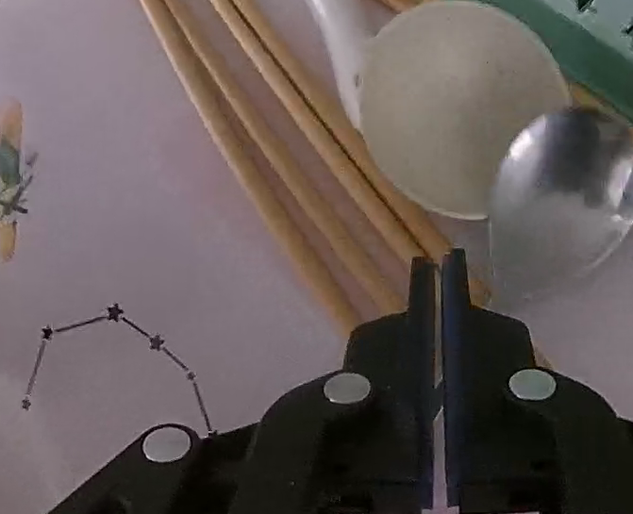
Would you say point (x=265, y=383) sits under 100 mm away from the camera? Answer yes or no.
No
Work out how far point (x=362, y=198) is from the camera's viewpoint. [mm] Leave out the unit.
171
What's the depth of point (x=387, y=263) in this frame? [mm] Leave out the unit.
165
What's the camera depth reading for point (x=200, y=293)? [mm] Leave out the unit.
177
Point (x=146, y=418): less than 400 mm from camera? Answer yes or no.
Yes
